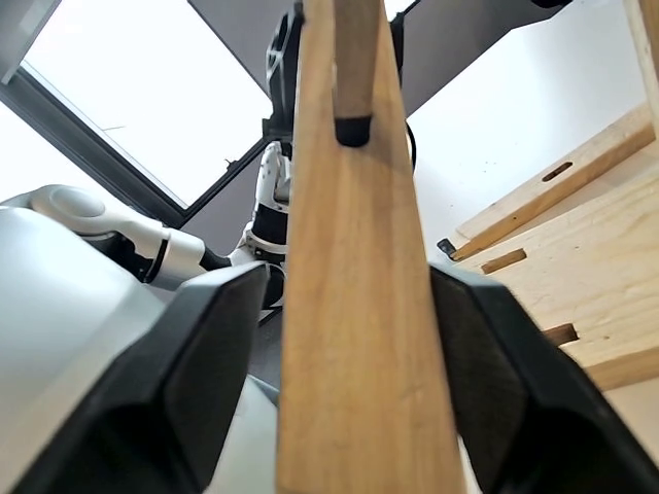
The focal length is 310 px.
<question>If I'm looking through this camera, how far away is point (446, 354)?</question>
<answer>around 7.8cm</answer>
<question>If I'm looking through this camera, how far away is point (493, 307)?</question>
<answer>around 6.7cm</answer>
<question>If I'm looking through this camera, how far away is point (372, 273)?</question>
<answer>around 8.6cm</answer>
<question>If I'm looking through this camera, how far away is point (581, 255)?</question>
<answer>around 22.3cm</answer>
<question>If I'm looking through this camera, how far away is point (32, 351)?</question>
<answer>around 16.2cm</answer>
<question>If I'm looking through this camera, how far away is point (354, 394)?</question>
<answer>around 7.2cm</answer>
